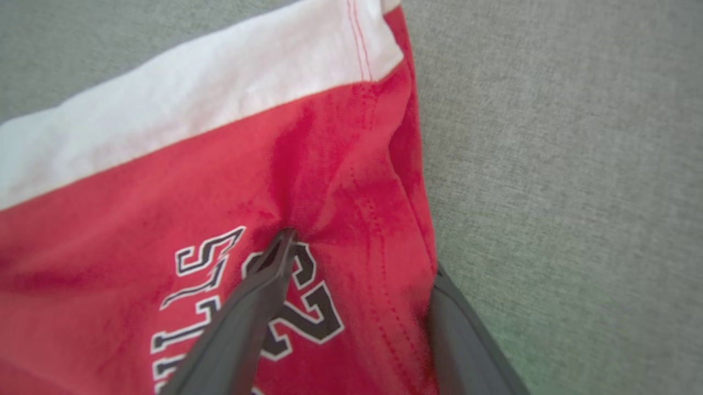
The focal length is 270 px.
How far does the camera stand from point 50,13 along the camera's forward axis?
0.148 m

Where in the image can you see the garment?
(164,181)

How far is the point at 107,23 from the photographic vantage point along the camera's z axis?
133 mm

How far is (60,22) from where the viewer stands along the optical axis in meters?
0.144
